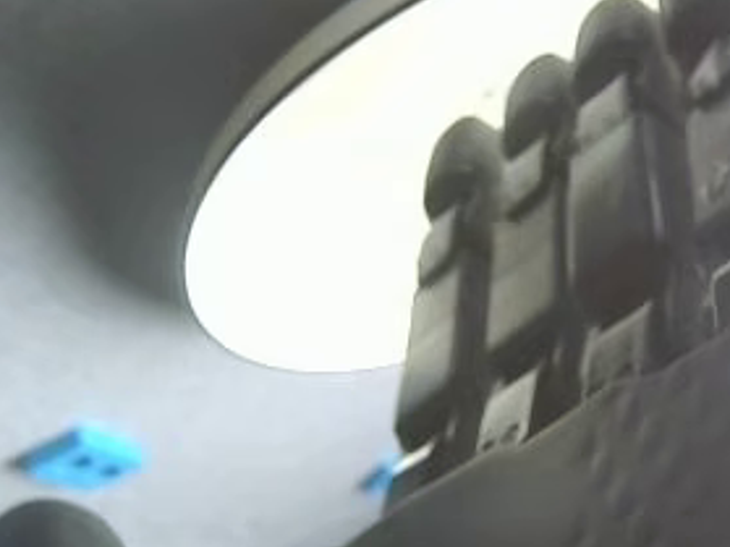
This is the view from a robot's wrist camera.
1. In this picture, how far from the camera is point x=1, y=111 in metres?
0.192 m
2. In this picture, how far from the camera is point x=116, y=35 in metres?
0.186 m
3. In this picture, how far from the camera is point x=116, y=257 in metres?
0.250 m
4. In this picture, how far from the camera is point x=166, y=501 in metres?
0.429 m
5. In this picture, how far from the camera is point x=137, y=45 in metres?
0.190 m
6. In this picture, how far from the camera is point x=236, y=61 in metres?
0.204 m
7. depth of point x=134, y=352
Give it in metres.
0.298 m
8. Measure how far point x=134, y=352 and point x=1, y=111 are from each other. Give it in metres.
0.121 m
